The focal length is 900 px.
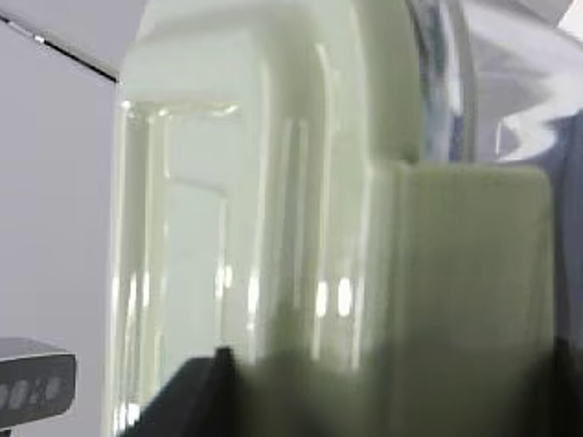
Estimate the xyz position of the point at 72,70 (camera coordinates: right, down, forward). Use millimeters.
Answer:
(-231, -158, 997)

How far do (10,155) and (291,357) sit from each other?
0.934m

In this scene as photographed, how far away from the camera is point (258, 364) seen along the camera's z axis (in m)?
0.119

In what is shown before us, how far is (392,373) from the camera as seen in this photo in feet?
0.345

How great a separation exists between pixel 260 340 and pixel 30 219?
937mm

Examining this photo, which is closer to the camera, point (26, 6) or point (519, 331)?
point (519, 331)

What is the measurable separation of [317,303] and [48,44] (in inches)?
36.45

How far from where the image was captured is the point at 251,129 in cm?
12.6

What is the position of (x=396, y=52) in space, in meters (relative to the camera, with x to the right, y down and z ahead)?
(0.013, -0.020, 0.109)

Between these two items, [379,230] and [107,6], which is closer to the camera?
[379,230]

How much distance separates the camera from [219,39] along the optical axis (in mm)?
136

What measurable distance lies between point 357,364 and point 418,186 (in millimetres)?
22

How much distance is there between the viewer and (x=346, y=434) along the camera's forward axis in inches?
4.26

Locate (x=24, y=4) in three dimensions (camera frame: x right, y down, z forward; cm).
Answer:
(-27.3, -22.2, 97.5)

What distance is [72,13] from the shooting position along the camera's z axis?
988mm

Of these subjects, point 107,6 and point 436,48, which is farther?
point 107,6

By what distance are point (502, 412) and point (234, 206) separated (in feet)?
0.156

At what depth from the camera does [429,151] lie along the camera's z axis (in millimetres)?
108

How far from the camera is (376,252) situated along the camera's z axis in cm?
10.7

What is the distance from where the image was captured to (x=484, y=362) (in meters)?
0.109
